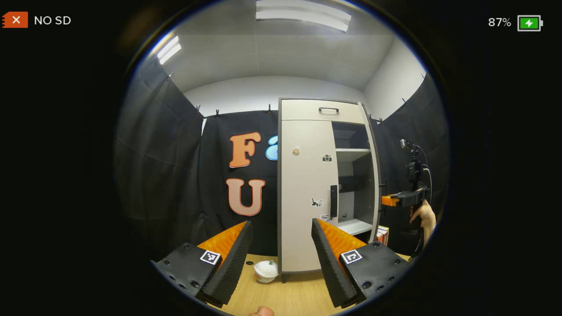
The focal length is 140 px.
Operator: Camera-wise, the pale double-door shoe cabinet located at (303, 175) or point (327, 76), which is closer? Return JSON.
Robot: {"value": "pale double-door shoe cabinet located at (303, 175)"}
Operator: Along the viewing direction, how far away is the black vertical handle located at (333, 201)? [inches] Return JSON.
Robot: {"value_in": 20.9}
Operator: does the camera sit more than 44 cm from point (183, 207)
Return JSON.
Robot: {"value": true}
